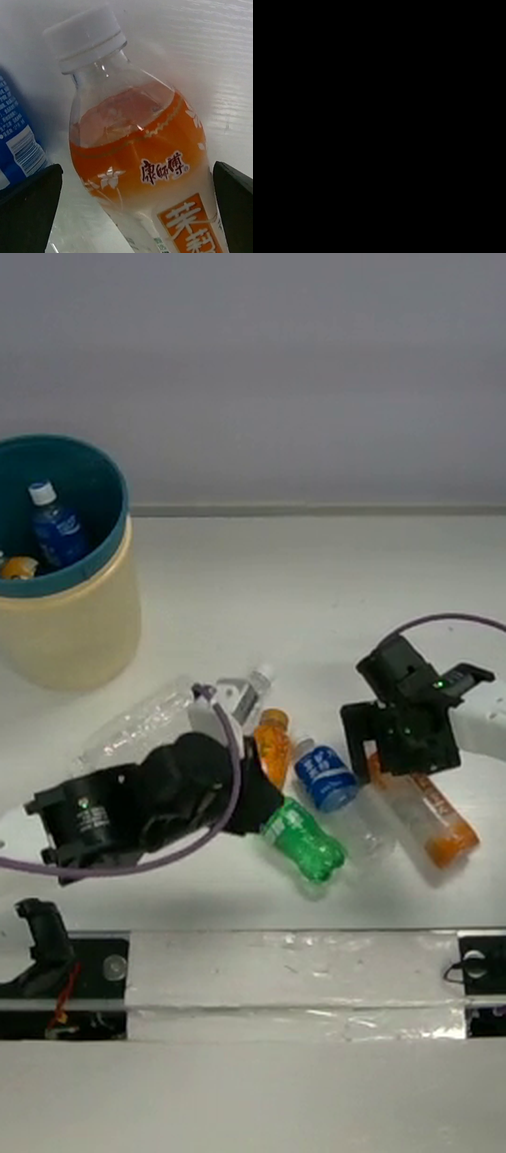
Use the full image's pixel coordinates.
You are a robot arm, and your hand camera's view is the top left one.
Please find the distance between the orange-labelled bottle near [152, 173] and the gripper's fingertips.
roughly 3.6 cm
